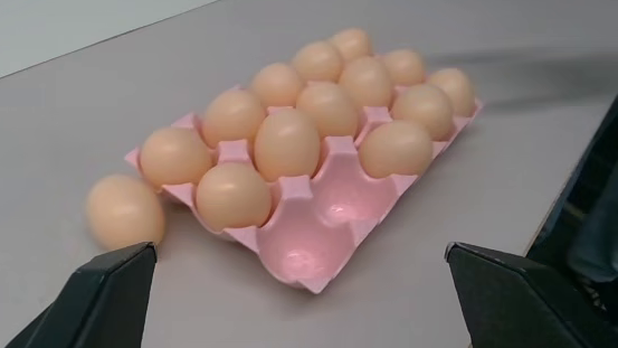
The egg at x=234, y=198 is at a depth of 21.6 cm.
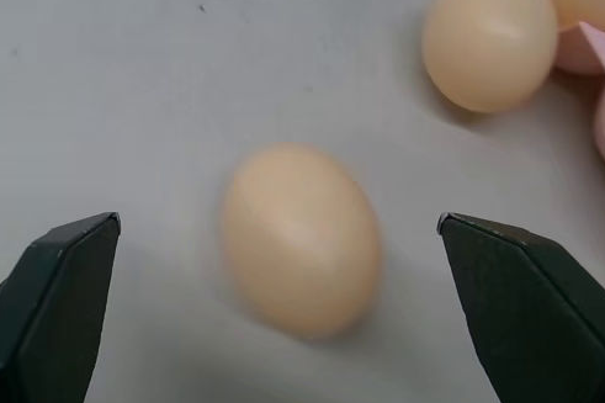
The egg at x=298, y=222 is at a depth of 10.9 cm.
